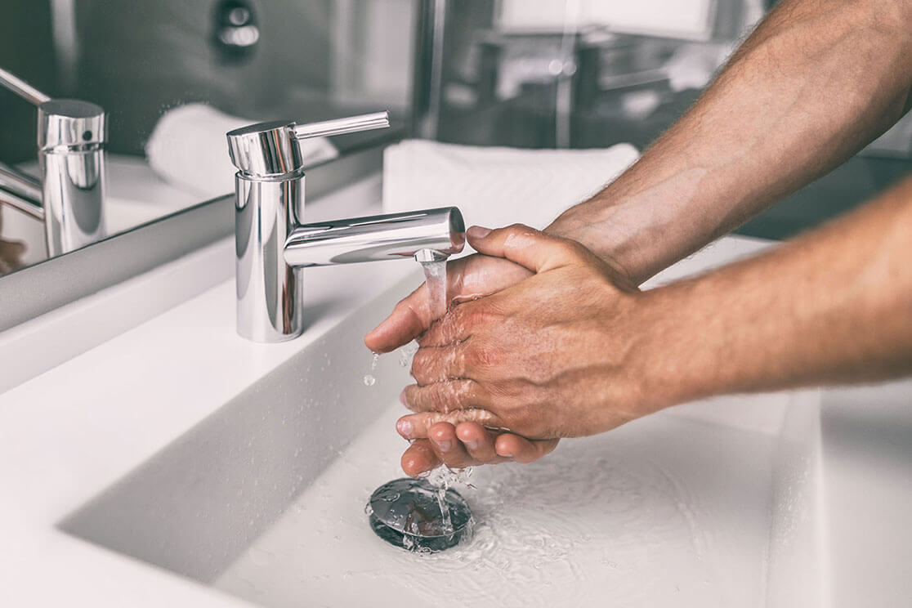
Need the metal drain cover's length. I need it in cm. Approximately 6.5 cm.
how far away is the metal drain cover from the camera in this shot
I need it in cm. Approximately 76.9 cm.
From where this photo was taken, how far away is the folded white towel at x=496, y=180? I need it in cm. Approximately 99.6 cm.
